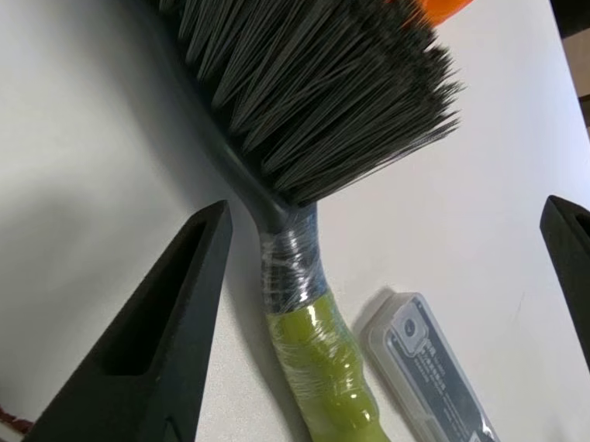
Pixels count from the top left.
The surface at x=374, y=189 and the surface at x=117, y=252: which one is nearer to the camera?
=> the surface at x=117, y=252
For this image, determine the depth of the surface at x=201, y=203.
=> 18.4 cm
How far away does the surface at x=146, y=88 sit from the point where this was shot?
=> 18.0 cm
